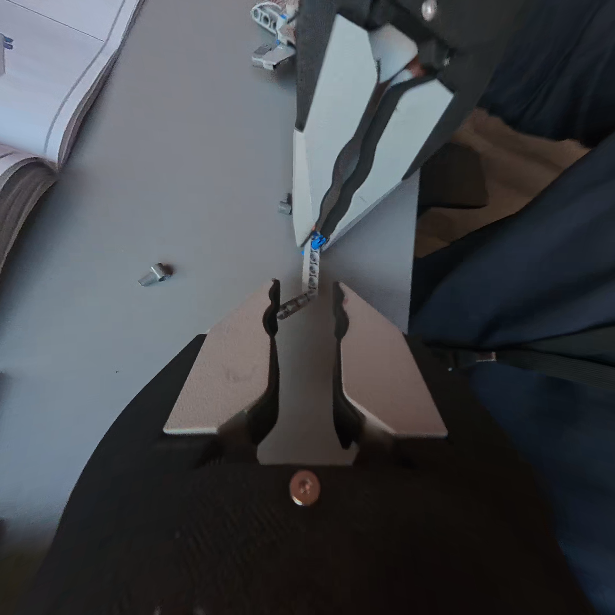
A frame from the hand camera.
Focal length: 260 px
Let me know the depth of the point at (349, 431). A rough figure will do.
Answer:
Close to 3 inches.
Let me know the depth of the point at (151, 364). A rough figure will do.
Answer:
Close to 6 inches.
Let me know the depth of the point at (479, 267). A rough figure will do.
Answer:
Close to 10 inches.
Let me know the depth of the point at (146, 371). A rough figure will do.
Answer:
Close to 6 inches.
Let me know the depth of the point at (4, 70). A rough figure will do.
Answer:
Close to 5 inches.
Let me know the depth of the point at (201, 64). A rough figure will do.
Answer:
Close to 7 inches.
